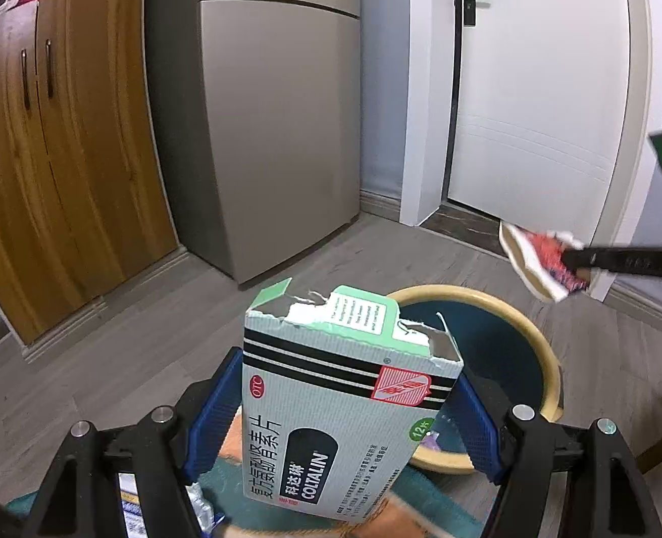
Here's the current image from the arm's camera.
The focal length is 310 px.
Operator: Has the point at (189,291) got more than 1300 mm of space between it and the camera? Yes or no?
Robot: no
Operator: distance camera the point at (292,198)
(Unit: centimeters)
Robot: 84.7 cm
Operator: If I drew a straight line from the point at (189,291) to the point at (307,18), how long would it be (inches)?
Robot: 32.6 in
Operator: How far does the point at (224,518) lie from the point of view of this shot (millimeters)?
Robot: 202 mm
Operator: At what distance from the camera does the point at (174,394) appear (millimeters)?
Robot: 563 mm
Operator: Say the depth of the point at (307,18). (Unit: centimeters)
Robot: 61.7 cm
